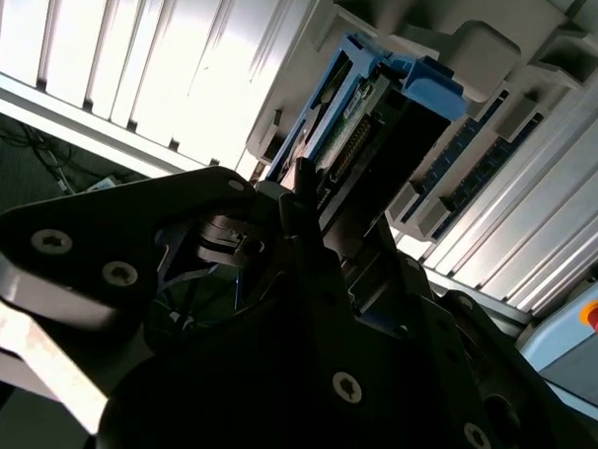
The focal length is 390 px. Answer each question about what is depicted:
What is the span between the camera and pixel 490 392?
0.10m

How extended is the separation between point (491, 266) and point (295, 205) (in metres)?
0.38

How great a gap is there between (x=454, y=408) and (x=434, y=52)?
0.621 ft

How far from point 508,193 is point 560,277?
13.3cm

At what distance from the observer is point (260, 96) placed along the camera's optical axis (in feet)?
1.10

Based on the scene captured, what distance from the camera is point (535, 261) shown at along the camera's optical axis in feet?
1.38

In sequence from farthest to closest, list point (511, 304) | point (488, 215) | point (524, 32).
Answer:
point (511, 304), point (488, 215), point (524, 32)

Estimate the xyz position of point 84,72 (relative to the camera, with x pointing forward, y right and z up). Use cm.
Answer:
(32.6, -18.1, 12.8)

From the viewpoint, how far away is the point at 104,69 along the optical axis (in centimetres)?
32.5

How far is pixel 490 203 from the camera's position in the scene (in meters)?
0.39

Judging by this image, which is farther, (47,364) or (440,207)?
(440,207)

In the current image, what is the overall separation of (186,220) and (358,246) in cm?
6.3

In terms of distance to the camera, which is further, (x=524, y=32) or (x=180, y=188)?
(x=524, y=32)

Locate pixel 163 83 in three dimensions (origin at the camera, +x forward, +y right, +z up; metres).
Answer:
(0.330, -0.116, 0.120)

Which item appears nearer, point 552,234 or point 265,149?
point 265,149

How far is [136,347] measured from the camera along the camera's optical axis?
0.232 feet

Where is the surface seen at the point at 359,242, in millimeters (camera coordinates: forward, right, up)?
(134, 21, -6)

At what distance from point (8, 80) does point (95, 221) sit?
1.128ft

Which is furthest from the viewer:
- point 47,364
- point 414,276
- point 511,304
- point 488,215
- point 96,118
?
point 511,304

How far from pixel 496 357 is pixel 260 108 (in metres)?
0.28

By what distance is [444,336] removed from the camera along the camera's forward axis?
9.0 centimetres

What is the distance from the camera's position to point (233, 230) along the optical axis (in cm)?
10.9

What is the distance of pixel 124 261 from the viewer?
0.241 feet
